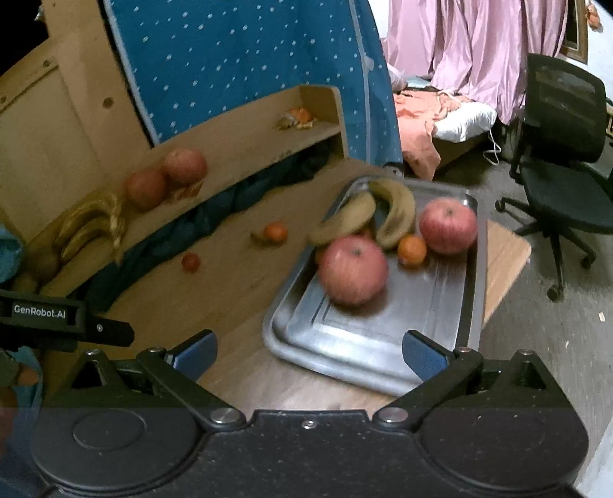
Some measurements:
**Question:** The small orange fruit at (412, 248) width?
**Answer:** 3.2 centimetres

